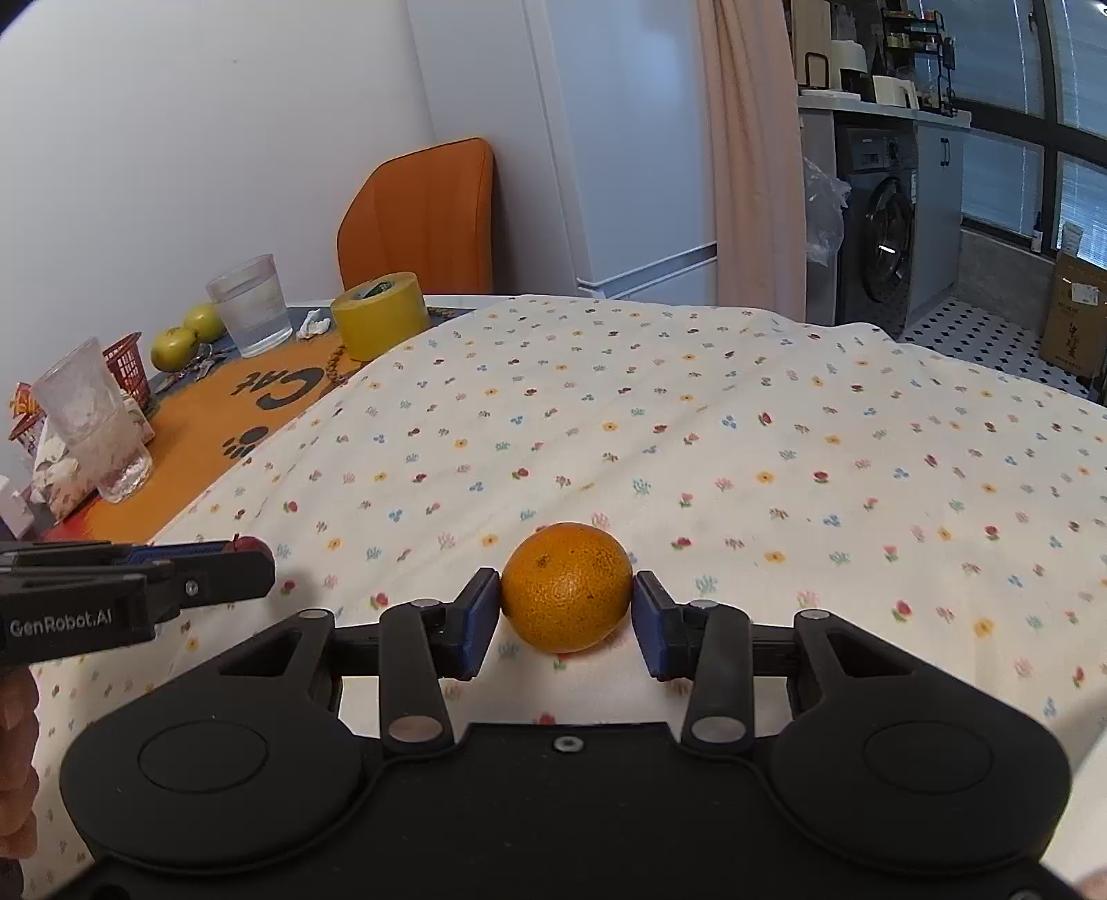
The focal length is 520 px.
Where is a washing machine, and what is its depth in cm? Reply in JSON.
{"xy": [878, 160], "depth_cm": 115.3}
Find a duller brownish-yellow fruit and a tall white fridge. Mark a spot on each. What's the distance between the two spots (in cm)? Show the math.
Duller brownish-yellow fruit: pixel (566, 579), depth: about 13.4 cm
Tall white fridge: pixel (586, 98), depth: about 70.3 cm
Gap in the image plane: about 62.5 cm
Depth gap = 70.3 - 13.4 = 56.9 cm
Straight-line distance = sqrt(gap in the image plane^2 + depth gap^2) = sqrt(62.5^2 + 56.9^2) = 84.5 cm
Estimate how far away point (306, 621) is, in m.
0.083
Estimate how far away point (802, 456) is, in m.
0.225
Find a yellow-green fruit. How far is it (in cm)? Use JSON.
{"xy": [174, 348], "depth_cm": 52.4}
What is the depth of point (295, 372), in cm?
42.6
